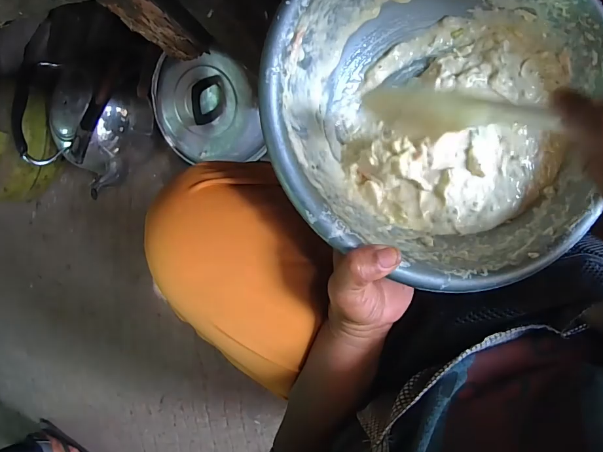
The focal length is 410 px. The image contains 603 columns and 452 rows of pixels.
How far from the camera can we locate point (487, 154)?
0.836 ft

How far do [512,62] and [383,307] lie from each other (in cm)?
20.3

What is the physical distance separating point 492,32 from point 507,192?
127mm

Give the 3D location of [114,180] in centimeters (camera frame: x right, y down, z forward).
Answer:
(-32.8, -7.0, 64.8)

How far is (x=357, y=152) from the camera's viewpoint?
11.05 inches

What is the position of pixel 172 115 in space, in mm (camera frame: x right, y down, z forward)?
(-220, -176, 635)

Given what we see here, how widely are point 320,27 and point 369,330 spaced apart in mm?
206

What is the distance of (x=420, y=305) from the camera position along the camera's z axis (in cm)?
28.4

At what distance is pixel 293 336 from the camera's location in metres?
0.290

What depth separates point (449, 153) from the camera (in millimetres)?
258

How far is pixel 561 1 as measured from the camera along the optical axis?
208 mm

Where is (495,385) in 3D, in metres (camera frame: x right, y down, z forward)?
(0.124, 0.113, 0.237)

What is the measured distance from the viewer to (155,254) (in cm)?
27.2

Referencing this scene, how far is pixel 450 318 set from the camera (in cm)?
27.9

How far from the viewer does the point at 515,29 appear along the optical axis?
0.254m

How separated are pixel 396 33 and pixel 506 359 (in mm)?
256

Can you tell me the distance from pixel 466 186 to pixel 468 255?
5.0cm
